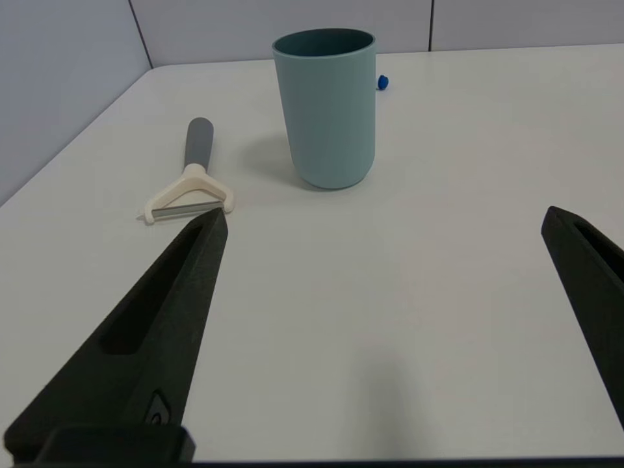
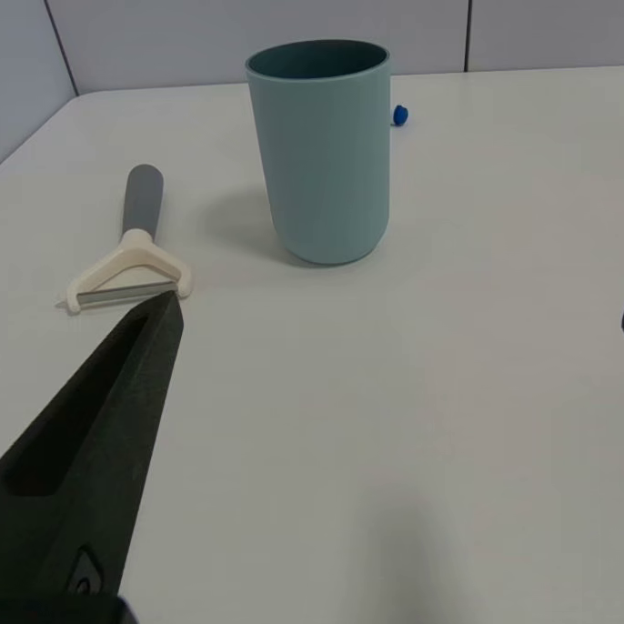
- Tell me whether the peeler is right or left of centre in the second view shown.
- left
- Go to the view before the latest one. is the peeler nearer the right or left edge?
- left
